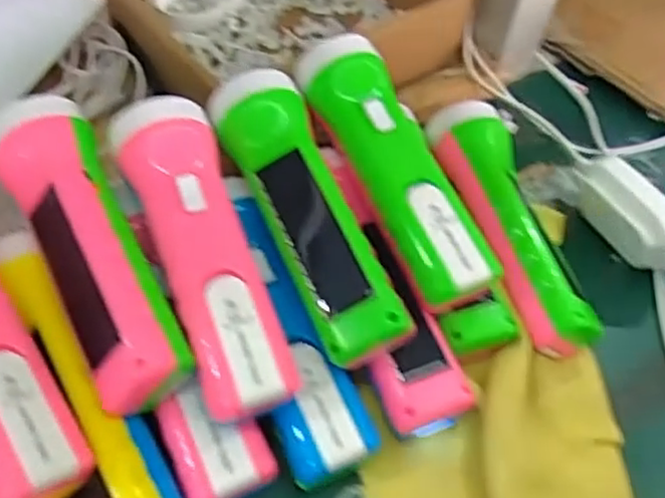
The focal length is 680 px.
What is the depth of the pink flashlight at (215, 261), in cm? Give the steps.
Edge pixels: (147, 100), (262, 413)
Real size ≈ 16.2 cm
Apparent size = √((262 - 147)² + (413 - 100)²) = 333 px
Depth = focal length · real size / apparent size = 680 · 16.2 / 333 = 33.1 cm
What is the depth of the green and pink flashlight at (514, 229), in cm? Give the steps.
Edge pixels: (451, 104), (577, 350)
Real size ≈ 16.6 cm
Apparent size = √((577 - 451)² + (350 - 104)²) = 276 px
Depth = focal length · real size / apparent size = 680 · 16.6 / 276 = 40.9 cm
